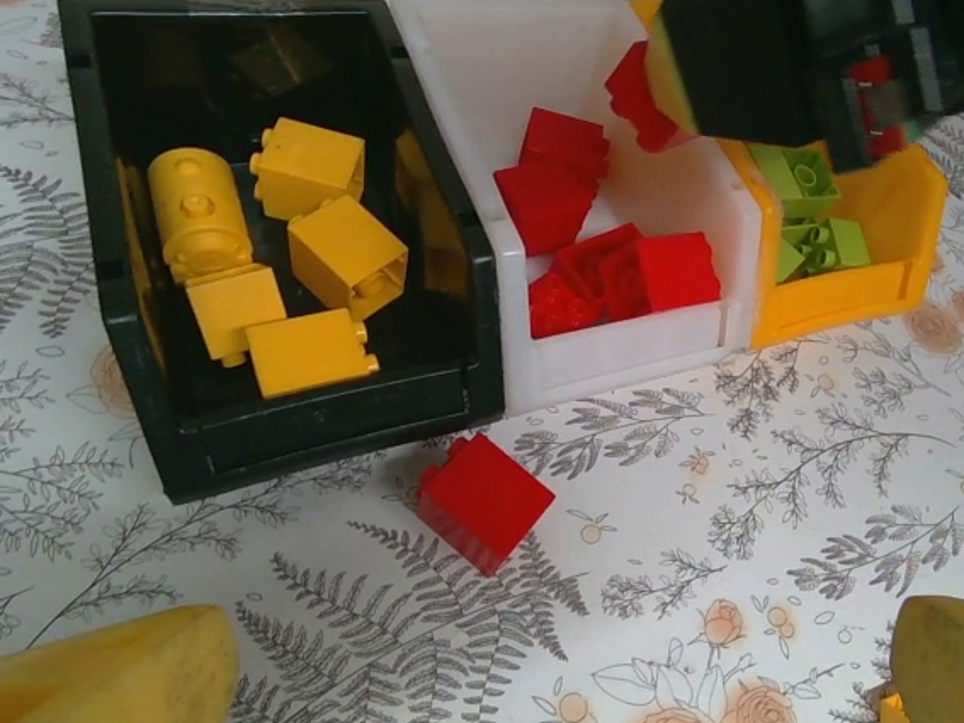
tool tip to the loose red brick @ 485,499 along axis ... 128 millimetres
camera-to-black bin @ 306,424 distance ... 226 millimetres
L/R offset from the fingertips to the black bin @ 306,424 ... 85 millimetres to the left
